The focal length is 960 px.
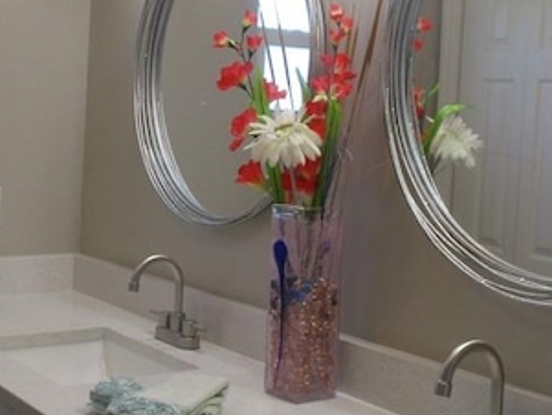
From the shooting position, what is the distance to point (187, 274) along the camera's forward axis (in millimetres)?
2285

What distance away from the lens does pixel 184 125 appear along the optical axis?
230cm

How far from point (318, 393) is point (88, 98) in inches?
51.5

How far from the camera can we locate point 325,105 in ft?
5.55

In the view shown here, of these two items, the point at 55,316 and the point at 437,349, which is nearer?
the point at 437,349

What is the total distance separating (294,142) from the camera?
1643mm

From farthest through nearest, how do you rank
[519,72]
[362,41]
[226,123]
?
[226,123] > [362,41] > [519,72]

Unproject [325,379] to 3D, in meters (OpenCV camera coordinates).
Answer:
(0.09, 0.30, 1.74)

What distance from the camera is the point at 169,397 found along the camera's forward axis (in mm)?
1573

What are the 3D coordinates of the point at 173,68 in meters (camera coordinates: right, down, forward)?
(-0.25, -0.34, 2.34)

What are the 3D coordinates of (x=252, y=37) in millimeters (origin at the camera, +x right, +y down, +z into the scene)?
(-50, -358, 2006)

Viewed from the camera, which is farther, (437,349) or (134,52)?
(134,52)

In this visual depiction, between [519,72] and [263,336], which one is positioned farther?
[263,336]

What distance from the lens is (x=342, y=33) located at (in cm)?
172

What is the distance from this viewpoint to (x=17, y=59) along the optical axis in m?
2.58

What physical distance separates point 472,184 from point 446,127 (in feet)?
0.36

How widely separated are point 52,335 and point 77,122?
29.5 inches

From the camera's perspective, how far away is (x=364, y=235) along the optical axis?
179 centimetres

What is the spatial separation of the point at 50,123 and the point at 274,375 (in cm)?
123

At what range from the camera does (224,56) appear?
2.16m

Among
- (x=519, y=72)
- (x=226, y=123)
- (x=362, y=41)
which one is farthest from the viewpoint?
(x=226, y=123)

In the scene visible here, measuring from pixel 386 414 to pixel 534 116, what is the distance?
58 cm

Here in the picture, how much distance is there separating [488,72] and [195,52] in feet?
3.00
